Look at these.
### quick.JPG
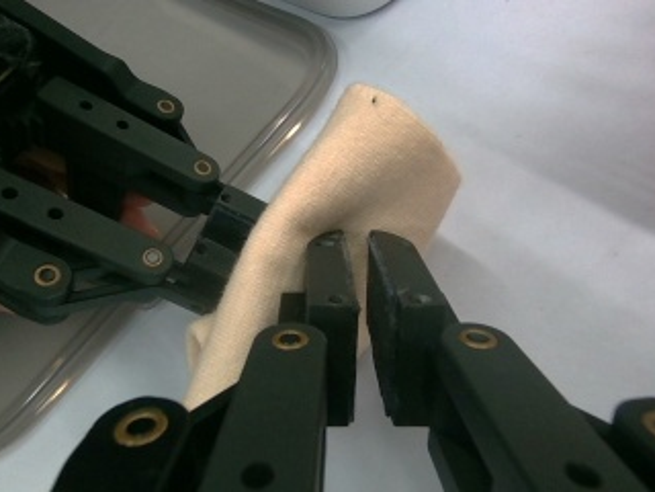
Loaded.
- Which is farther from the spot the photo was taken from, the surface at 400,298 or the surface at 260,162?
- the surface at 260,162
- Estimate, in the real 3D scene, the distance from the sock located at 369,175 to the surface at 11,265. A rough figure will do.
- about 8 cm
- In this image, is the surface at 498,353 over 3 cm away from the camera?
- yes
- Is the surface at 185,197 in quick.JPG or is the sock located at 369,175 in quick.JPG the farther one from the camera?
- the surface at 185,197 in quick.JPG
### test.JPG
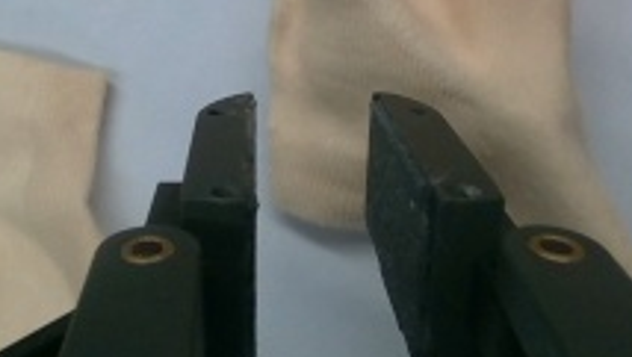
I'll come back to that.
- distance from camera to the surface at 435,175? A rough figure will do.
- about 8 cm
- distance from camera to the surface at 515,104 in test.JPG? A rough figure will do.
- about 12 cm
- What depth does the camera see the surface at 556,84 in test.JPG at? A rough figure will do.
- about 12 cm
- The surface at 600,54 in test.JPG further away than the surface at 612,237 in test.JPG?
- yes
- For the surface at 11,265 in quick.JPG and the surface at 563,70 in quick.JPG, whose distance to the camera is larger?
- the surface at 563,70 in quick.JPG
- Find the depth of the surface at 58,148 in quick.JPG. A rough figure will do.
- about 12 cm
